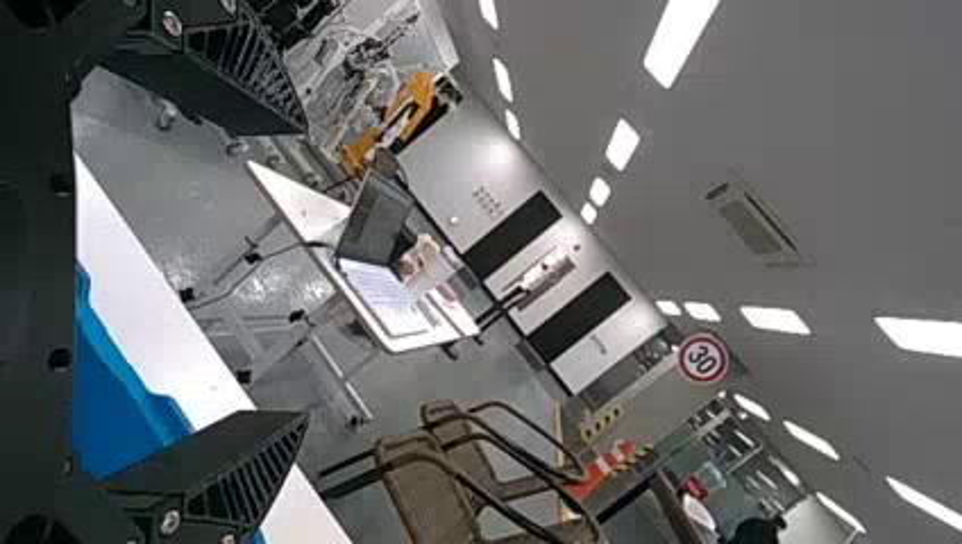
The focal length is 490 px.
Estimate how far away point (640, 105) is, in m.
4.30
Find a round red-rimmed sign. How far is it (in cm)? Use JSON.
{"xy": [702, 354], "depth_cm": 458.6}
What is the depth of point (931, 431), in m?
3.98
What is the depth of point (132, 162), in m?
2.22
